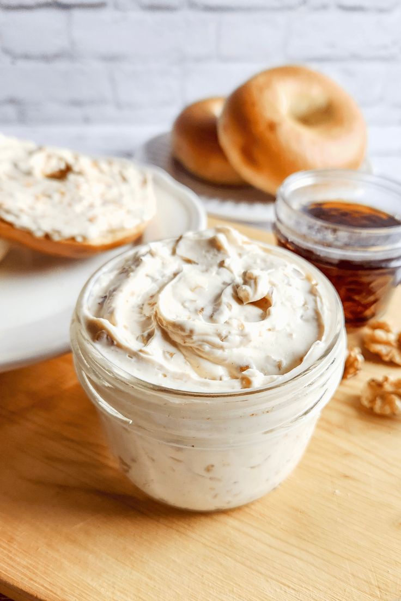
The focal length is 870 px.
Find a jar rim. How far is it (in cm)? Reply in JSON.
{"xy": [208, 394], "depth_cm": 24.6}
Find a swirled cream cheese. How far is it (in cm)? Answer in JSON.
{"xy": [208, 313], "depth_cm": 26.9}
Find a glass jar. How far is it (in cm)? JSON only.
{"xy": [208, 422], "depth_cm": 25.0}
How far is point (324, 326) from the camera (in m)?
0.27
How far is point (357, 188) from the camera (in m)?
0.37
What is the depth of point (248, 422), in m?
0.25
